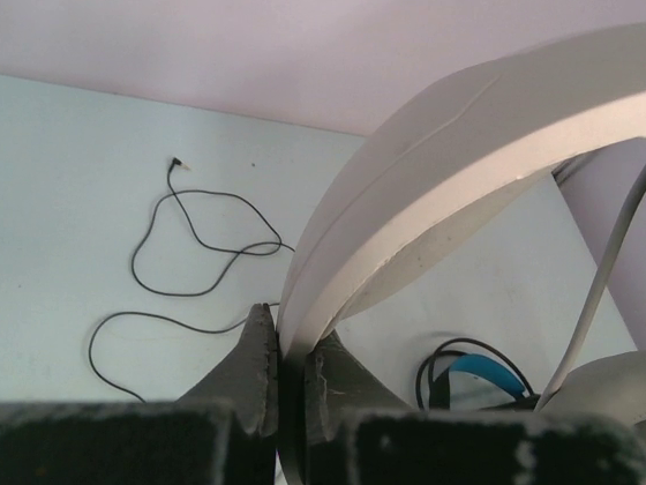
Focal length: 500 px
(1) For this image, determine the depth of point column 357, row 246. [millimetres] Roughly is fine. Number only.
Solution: 92
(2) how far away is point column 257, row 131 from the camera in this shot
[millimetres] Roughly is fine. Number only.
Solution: 818
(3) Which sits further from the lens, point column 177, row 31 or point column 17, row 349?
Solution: point column 177, row 31
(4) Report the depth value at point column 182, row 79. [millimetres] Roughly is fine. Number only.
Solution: 753
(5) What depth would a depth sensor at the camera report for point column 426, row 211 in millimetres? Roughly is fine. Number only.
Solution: 86
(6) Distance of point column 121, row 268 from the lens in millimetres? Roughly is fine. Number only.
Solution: 600
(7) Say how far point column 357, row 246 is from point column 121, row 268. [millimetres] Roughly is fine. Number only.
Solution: 569
